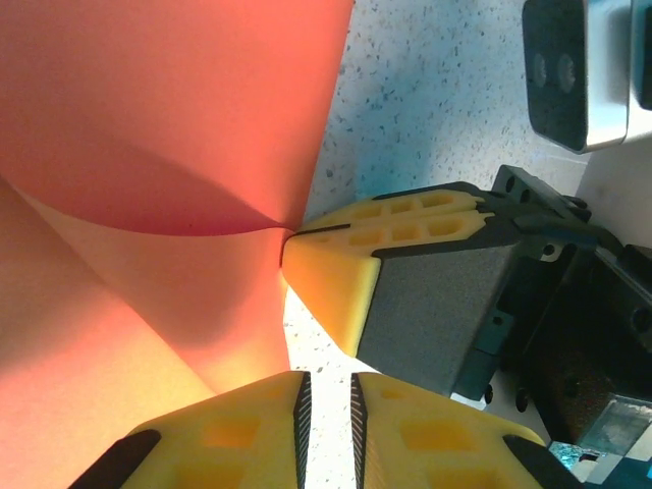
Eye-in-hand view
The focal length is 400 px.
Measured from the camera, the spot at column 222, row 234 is 11.7 cm away.
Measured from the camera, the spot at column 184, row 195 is 10.4 cm away.
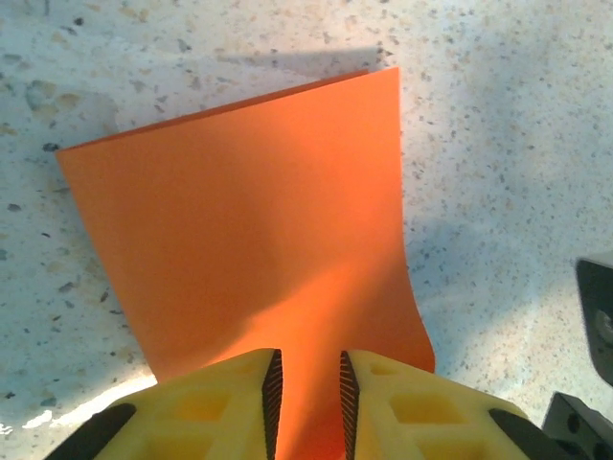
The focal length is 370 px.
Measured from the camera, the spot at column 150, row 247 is 9.1 cm away.
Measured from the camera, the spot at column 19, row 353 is 8.1 cm away.
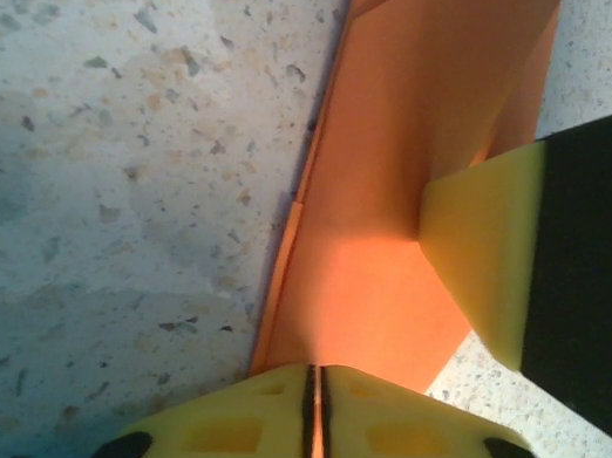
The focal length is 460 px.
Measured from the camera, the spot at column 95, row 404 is 7.0 cm away.
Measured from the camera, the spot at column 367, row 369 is 10.8 cm away.
